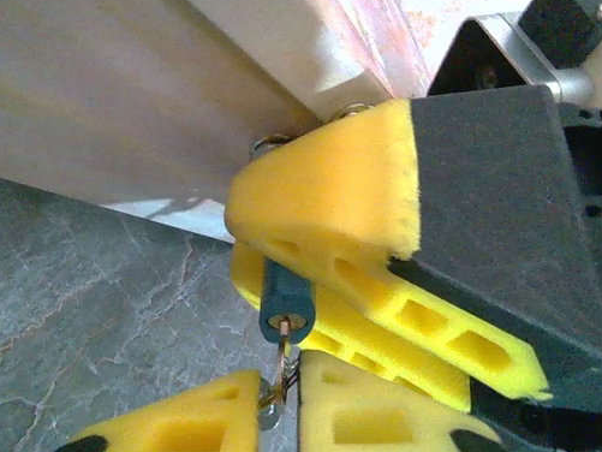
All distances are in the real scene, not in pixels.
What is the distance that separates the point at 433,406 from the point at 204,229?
111 mm

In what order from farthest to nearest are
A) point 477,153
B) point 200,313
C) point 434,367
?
point 200,313 → point 434,367 → point 477,153

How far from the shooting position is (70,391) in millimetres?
118

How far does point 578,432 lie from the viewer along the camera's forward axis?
111mm

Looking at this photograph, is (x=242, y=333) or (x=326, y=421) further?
(x=242, y=333)

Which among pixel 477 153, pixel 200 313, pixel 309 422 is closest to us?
pixel 309 422

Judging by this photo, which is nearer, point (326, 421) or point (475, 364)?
point (326, 421)

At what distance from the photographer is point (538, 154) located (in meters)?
0.095

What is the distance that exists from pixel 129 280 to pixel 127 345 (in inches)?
0.78

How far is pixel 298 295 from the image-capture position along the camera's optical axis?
96 mm

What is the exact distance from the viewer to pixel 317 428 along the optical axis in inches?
2.51

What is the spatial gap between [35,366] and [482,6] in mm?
716

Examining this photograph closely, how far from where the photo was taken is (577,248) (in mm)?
85

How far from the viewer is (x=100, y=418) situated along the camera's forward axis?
0.122 m

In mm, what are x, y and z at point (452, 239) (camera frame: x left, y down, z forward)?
(-26, 2, 83)

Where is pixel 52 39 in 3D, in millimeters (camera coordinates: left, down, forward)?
(40, -30, 73)

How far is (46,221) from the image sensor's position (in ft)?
0.419

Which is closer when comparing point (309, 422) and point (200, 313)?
point (309, 422)

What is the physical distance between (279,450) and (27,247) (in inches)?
4.48

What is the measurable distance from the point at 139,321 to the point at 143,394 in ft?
0.070

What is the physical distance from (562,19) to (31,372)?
0.570 feet

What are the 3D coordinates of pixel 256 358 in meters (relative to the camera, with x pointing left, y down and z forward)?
(0.017, 0.051, 0.183)

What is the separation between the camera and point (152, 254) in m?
0.156
